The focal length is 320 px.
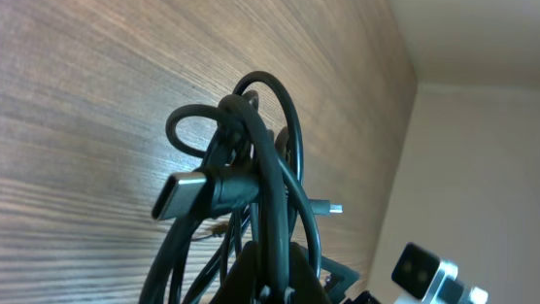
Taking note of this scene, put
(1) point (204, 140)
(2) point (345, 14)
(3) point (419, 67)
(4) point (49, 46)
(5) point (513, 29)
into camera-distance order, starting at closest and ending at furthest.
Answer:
(4) point (49, 46), (1) point (204, 140), (2) point (345, 14), (5) point (513, 29), (3) point (419, 67)

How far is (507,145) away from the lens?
847 millimetres

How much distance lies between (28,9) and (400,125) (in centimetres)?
90.1

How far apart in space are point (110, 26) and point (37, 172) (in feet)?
0.392

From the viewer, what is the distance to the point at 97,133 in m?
0.249

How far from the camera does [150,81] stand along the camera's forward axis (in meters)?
0.275

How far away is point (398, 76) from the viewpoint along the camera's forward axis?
0.820m

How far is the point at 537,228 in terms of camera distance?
2.543ft

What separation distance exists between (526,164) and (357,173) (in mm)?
490

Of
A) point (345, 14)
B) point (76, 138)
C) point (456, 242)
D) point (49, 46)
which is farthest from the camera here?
point (456, 242)

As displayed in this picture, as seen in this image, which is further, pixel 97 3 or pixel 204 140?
pixel 204 140

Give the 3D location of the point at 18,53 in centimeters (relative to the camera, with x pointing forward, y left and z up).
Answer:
(20.1, 16.1, 6.3)

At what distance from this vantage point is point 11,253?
219 millimetres

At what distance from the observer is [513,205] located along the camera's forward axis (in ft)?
2.662

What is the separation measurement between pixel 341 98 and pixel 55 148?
46.3 centimetres

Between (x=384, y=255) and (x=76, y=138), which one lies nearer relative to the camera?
(x=76, y=138)

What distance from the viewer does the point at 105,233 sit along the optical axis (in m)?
0.270

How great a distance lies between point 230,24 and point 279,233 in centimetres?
30.1

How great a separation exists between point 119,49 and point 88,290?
20.3 centimetres

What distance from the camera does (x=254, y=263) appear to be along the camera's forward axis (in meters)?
0.080

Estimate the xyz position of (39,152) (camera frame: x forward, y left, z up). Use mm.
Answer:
(220, 161, -1)

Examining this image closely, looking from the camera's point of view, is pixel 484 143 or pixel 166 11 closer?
pixel 166 11

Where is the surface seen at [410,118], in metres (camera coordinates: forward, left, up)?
(0.994, -0.448, 0.109)
